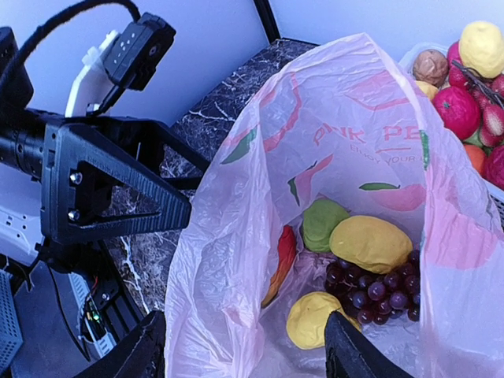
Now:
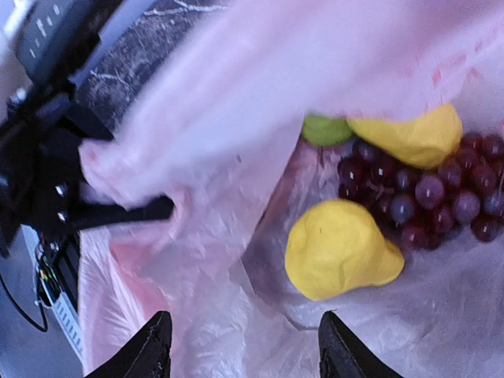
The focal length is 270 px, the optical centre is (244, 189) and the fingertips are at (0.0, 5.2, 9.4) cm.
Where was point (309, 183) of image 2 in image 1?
[306, 277]
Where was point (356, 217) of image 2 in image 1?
[329, 303]
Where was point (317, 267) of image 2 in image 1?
[305, 329]
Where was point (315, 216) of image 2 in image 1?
[306, 300]
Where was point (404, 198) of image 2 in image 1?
[361, 293]
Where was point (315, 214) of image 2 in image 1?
[306, 299]
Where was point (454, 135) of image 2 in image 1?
[400, 254]
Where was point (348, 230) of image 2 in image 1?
[323, 310]
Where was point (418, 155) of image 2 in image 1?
[373, 267]
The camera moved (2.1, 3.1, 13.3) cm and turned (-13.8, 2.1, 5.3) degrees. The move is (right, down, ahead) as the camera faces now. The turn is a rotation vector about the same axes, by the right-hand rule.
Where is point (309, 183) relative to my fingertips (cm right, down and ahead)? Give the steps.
In image 1: (306, 277)
Lens distortion: too large to triangulate
Depth: about 22.9 cm
Right of the camera = (x - centre x) * depth / focal length = (309 - 244) * 22.9 / 270 = 5.5 cm
Down from the camera = (y - centre y) * depth / focal length = (183 - 189) * 22.9 / 270 = -0.5 cm
From the fingertips = (right, down, depth) - fingertips = (5.5, -0.5, 22.9) - (0.0, 5.2, 9.4) = (5.5, -5.7, 13.5) cm
Would closing now pinch that exact spot? no
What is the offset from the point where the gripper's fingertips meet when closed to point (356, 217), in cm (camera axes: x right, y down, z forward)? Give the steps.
In image 1: (329, 303)
Lens distortion: too large to triangulate
Depth: about 15.4 cm
Right of the camera: about 6.8 cm
Down from the camera: about 1.7 cm
From the fingertips = (right, down, depth) - fingertips = (6.8, 1.7, 15.4) - (0.0, 5.2, 9.4) = (6.8, -3.5, 6.0) cm
Would closing now pinch that exact spot? no
